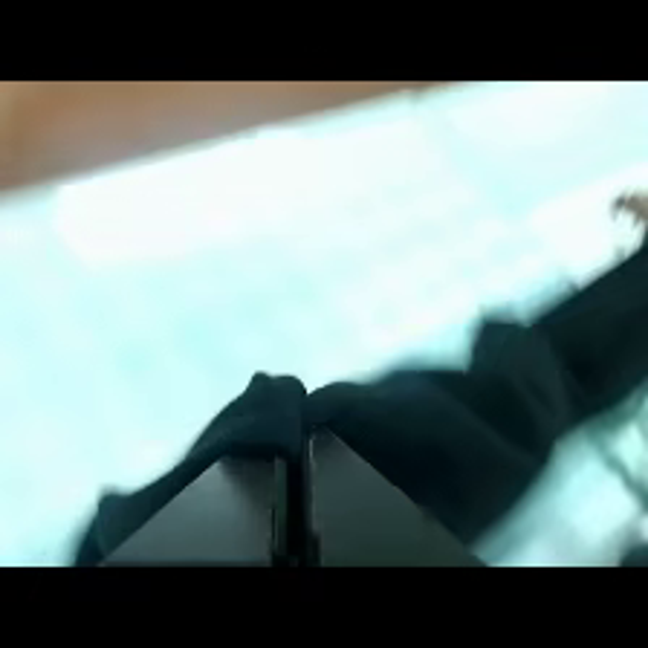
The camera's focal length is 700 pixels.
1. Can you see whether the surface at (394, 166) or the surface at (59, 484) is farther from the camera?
surface at (394, 166)
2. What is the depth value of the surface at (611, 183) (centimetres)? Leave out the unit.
114.8
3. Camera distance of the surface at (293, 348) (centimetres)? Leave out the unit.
78.9
